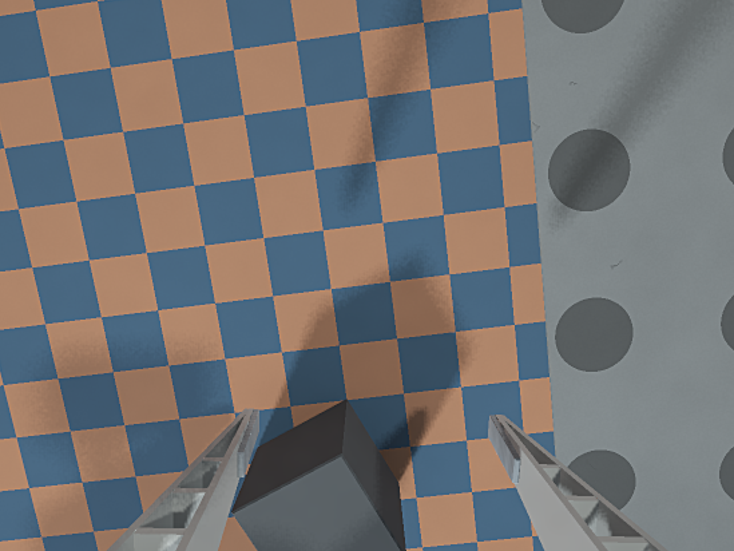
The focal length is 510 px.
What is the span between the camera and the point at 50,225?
0.584ft

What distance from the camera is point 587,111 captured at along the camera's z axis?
0.171 m

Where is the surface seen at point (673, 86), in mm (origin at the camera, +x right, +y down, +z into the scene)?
(101, -63, 170)

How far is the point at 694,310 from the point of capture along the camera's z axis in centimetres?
18.4

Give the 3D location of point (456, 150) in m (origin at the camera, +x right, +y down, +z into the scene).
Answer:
(0.030, -0.043, 0.173)

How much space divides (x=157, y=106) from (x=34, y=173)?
50mm

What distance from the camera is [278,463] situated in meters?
0.170

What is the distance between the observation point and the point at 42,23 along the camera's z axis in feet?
0.543

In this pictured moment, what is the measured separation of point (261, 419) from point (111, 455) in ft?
0.196

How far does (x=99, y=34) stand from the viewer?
0.545 feet

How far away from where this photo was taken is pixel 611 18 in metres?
0.166

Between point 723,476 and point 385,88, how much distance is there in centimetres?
18.9

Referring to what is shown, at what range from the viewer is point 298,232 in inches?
7.03

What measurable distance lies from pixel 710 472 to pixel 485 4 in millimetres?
187

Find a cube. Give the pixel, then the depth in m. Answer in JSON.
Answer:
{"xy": [322, 502], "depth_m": 0.155}
